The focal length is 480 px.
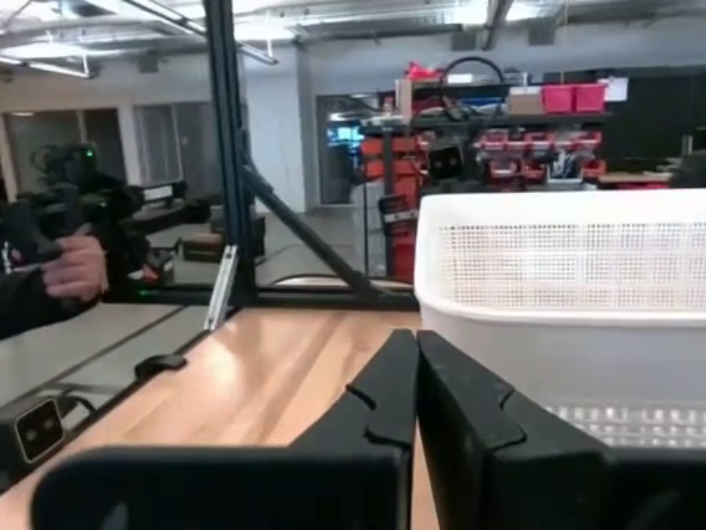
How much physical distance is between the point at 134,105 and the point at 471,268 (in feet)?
16.772

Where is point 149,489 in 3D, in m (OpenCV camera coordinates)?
(-0.015, 0.016, 0.035)

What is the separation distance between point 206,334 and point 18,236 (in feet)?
0.897

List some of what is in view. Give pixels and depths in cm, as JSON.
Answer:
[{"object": "basket", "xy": [630, 280], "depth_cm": 38.3}]

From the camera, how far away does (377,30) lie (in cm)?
459.8

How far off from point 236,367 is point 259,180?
1.046 ft

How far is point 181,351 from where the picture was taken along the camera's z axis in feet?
2.149

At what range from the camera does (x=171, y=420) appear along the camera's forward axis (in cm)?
48.3

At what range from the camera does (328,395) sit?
0.518m

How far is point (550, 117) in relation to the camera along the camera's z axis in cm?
203.2

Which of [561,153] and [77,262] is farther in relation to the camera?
[561,153]

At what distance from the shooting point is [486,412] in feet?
0.214

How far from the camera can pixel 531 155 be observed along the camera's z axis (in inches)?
83.49

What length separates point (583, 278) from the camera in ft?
1.280

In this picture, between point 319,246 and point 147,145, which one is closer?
point 319,246

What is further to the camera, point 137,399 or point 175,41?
point 175,41

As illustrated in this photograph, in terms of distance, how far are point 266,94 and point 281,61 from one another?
36.5cm

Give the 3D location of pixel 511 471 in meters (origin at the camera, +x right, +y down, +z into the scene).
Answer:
(0.017, 0.022, 0.050)
